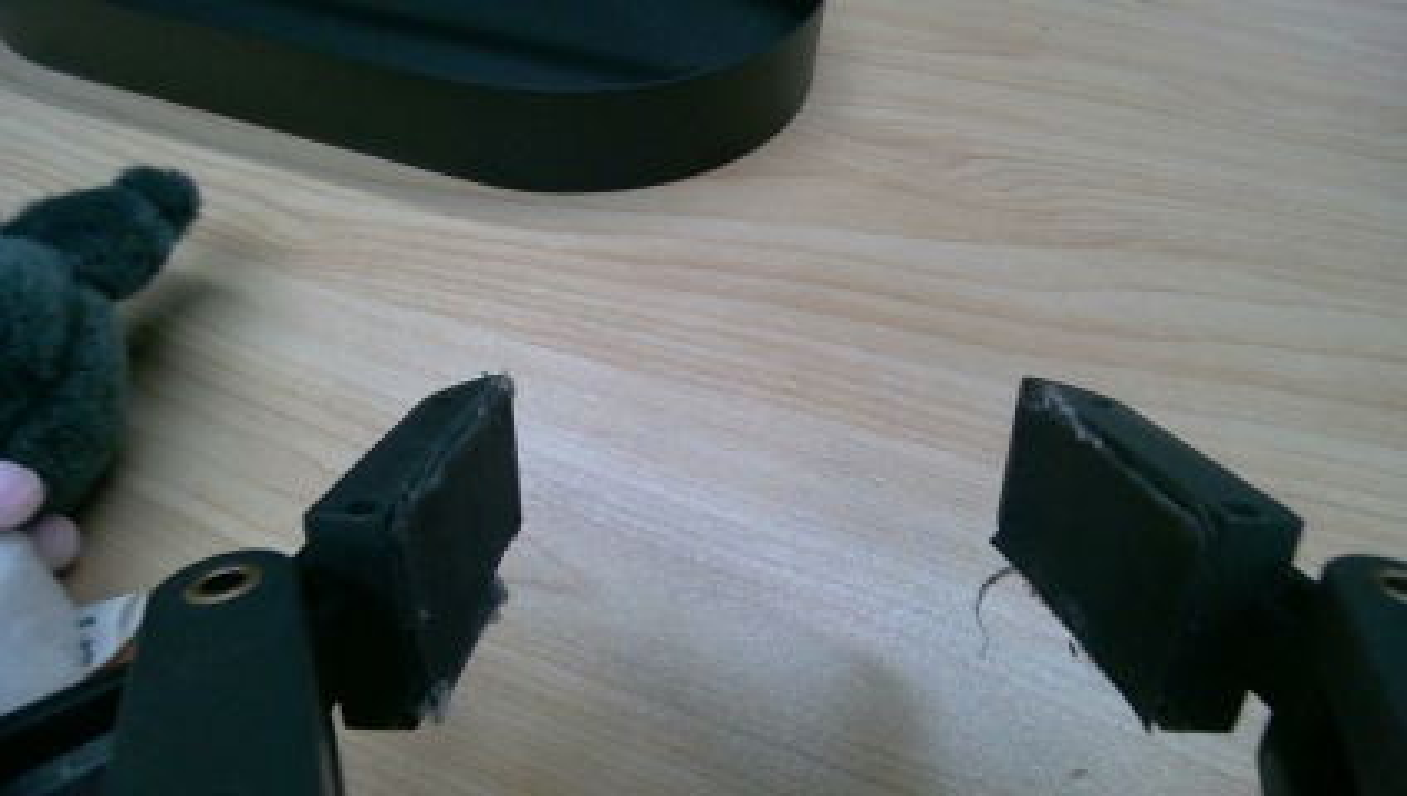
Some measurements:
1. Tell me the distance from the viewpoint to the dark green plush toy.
0.126 metres
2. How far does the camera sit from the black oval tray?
0.172 metres
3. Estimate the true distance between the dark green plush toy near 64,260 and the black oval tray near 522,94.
0.096 metres
